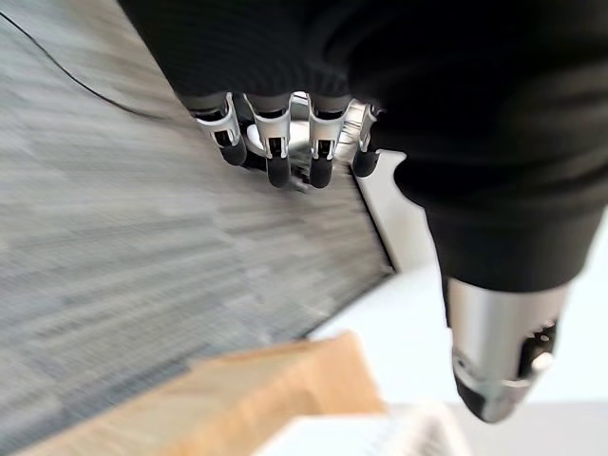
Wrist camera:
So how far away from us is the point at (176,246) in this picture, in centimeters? About 68.3cm from the camera.
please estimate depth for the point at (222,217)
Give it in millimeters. I'd say 806mm.
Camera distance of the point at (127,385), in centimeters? The point at (127,385) sits about 52.5cm away.
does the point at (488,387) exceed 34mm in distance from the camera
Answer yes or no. yes
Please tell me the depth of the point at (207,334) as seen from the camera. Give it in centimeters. The point at (207,334) sits about 66.4cm away.
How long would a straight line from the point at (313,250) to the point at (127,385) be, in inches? I'd say 26.0in.
